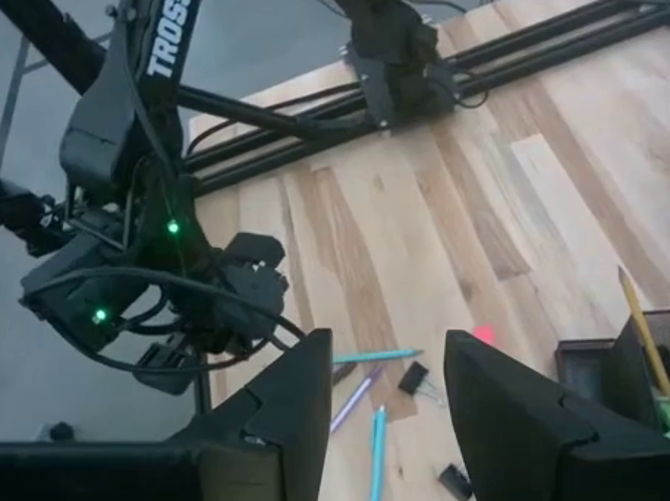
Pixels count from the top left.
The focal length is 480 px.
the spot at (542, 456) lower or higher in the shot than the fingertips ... Lower.
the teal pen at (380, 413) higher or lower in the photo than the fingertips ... Lower.
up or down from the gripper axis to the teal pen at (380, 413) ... Down.
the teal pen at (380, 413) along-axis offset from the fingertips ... 32.3 cm.
